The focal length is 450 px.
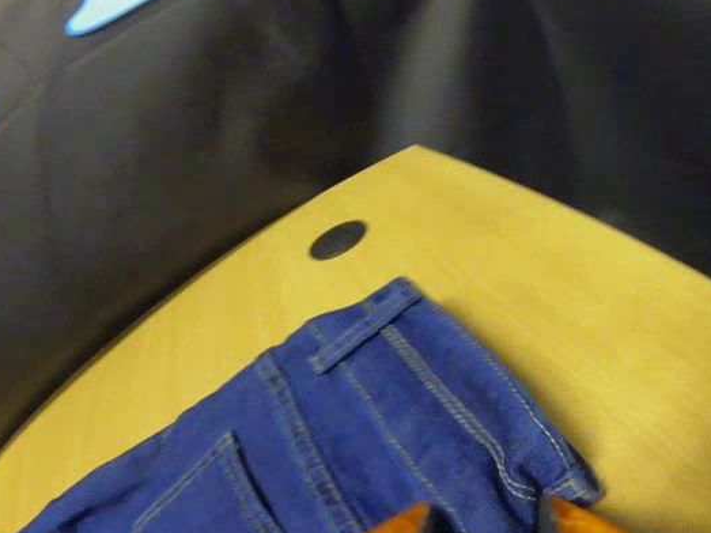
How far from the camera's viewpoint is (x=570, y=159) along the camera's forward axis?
1.790 feet

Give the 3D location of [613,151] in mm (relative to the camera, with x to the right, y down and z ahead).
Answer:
(325, -187, 483)

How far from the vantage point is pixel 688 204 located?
16.42 inches

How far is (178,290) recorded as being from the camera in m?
0.425

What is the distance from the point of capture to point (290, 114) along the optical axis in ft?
1.322

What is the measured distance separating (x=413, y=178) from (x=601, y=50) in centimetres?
29.8

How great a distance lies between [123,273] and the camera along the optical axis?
393 mm

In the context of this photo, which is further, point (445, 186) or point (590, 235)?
point (445, 186)

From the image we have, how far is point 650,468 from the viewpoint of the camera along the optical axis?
11.1cm

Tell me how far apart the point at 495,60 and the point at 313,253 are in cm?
34.0

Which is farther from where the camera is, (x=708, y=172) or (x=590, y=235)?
(x=708, y=172)

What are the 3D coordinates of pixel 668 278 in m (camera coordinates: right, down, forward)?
(0.158, 0.002, 0.180)

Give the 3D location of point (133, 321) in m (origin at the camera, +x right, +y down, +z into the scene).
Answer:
(-0.244, 0.054, 0.421)

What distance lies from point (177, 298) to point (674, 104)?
22.97 inches

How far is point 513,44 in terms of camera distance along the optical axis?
1.435 feet

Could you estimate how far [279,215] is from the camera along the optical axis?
0.450 meters

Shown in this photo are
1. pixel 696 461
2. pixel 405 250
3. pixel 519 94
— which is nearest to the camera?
pixel 696 461

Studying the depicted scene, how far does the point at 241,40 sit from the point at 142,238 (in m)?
0.221

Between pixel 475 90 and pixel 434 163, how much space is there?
0.146 meters

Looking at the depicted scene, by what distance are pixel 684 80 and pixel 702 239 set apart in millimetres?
234

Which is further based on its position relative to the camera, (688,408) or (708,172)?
(708,172)

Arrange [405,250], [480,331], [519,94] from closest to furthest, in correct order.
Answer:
[480,331], [405,250], [519,94]

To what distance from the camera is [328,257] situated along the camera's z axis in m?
0.333
